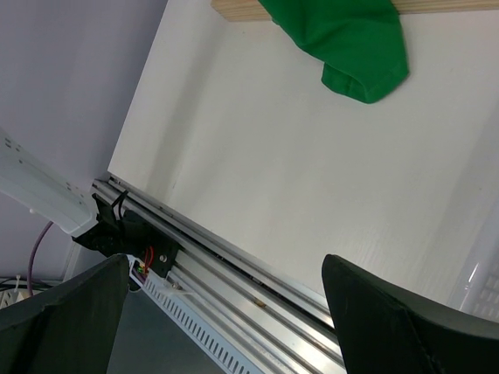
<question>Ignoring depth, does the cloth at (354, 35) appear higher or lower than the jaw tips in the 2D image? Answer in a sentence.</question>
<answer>In the 2D image, the cloth at (354, 35) appears higher than the jaw tips.</answer>
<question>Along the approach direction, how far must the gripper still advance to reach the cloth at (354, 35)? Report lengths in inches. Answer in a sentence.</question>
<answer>In the gripper's forward direction, the gap from the tips to the cloth at (354, 35) measures 14.0 in.</answer>
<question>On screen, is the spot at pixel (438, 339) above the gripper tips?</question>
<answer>No.</answer>
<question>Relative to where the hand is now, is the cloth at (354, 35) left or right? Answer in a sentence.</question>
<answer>Compared with the jaws, the cloth at (354, 35) is off to the right.</answer>
